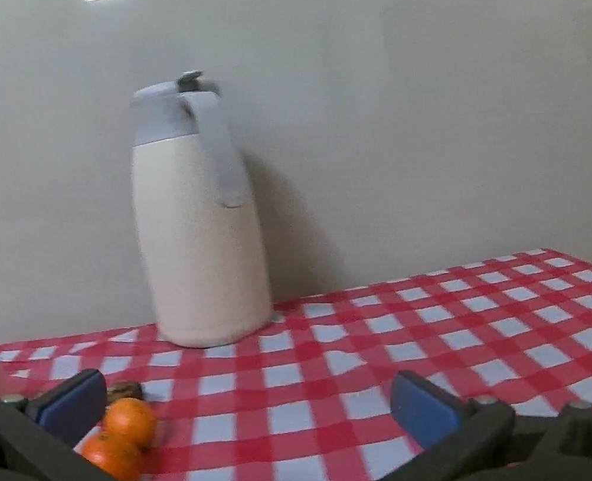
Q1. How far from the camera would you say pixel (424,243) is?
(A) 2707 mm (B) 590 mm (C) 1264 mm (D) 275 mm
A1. B

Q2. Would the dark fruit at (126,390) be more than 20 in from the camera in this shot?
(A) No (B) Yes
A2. A

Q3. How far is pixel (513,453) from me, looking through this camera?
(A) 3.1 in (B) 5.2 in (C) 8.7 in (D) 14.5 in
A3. A

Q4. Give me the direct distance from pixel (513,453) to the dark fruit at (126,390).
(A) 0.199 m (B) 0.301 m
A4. B

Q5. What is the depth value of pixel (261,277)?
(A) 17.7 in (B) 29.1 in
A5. A

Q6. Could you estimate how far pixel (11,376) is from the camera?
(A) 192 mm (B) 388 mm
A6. B

